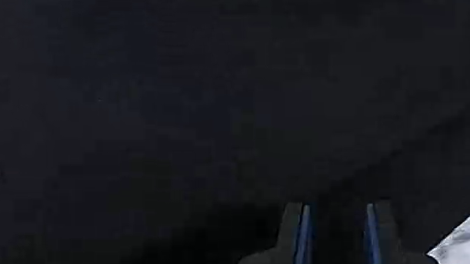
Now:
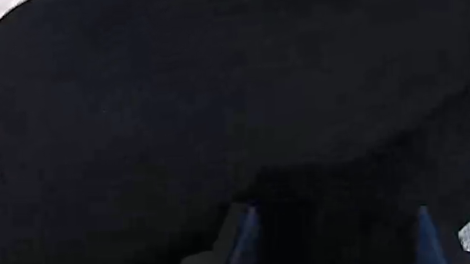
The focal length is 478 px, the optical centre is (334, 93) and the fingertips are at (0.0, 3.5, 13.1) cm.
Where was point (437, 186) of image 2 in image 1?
[407, 214]
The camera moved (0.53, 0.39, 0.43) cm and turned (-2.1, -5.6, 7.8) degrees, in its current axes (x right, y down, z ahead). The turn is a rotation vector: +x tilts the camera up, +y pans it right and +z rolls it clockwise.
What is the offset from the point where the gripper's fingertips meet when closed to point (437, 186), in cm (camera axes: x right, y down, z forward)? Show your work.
Same point in image 1: (407, 214)
Lens distortion: too large to triangulate
Depth by eye ≈ 13.1 cm
Right of the camera = (x - centre x) · depth / focal length = (437 - 334) · 13.1 / 478 = 2.8 cm
Down from the camera = (y - centre y) · depth / focal length = (186 - 93) · 13.1 / 478 = 2.5 cm
Offset = (right, down, depth) - fingertips = (2.8, 2.5, 13.1) - (0.0, 3.5, 13.1) = (2.8, -1.0, 0.0) cm
Between the fingers? maybe
